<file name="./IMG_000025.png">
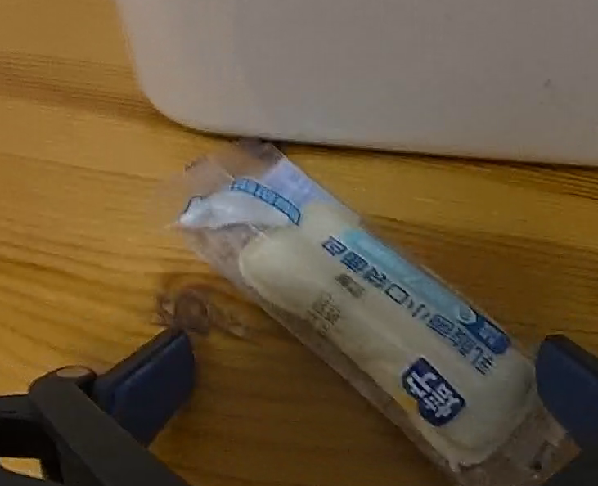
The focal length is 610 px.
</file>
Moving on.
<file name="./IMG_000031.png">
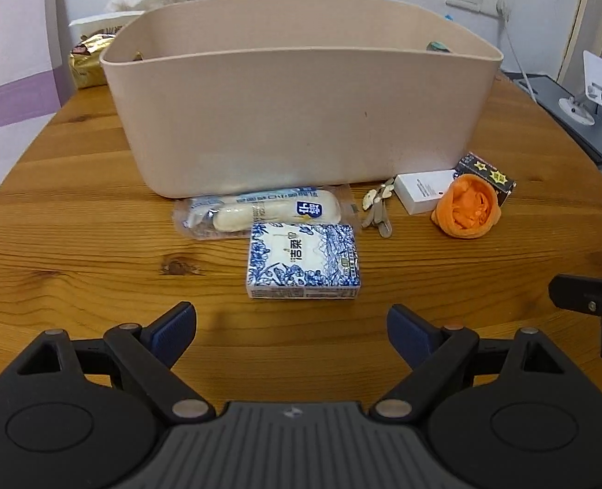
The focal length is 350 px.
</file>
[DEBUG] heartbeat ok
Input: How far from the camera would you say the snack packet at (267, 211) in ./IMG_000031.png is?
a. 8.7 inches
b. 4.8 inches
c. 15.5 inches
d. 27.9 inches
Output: a.
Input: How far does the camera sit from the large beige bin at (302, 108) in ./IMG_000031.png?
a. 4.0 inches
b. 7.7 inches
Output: b.
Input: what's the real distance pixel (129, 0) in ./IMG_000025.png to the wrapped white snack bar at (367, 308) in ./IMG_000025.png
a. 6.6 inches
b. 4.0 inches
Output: b.
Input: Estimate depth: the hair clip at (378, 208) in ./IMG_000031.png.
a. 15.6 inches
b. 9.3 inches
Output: b.
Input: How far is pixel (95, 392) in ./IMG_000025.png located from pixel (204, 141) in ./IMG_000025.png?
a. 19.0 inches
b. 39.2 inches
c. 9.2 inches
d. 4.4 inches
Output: d.
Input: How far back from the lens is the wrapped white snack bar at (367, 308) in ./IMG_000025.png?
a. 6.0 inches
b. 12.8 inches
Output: a.
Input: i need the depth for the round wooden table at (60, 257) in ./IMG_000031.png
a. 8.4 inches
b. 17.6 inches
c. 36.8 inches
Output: a.
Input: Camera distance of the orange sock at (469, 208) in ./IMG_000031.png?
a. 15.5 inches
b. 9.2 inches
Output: b.
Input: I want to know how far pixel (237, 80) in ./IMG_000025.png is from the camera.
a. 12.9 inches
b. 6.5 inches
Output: b.
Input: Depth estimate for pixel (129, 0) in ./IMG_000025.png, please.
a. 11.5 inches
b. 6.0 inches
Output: b.
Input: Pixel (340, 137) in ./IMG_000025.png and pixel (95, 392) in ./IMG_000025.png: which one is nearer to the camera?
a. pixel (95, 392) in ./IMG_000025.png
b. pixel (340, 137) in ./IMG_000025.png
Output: a.
